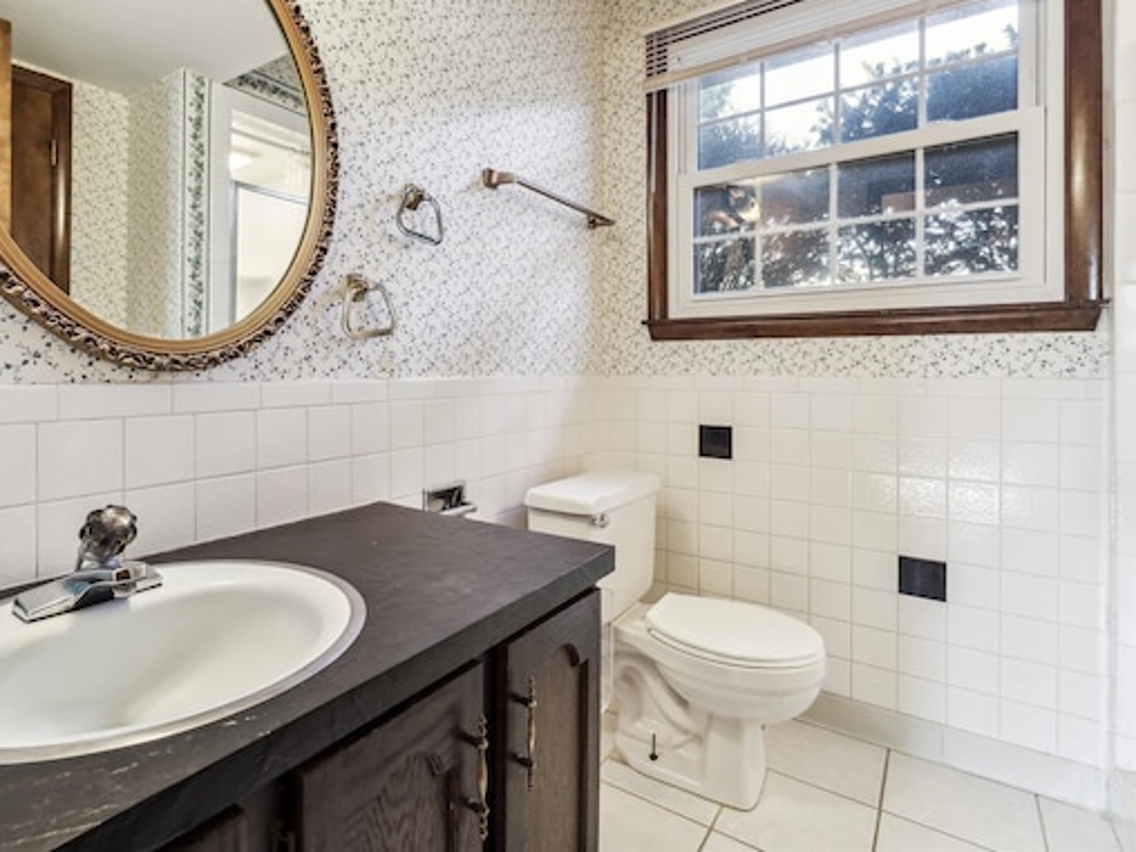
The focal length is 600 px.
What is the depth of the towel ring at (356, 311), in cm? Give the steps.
Endpoints: (358, 273), (358, 340)
Actual size ≈ 14.8 cm
Size in the image = 340 − 273 = 67 px
Depth = focal length × actual size / size in the image = 600 × 14.8 / 67 = 132.5 cm
